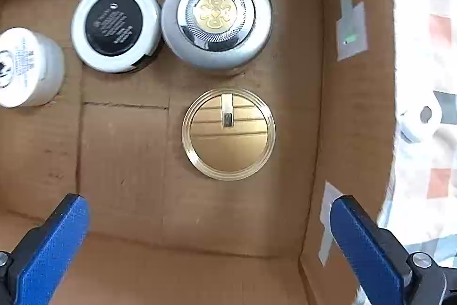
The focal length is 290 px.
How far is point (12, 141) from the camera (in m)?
0.244
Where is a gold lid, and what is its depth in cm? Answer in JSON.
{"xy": [229, 134], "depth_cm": 19.3}
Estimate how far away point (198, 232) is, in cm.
22.7
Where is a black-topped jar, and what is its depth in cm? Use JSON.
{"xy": [115, 25], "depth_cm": 20.4}
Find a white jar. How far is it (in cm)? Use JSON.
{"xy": [25, 67], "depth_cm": 19.8}
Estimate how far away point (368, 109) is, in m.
0.136
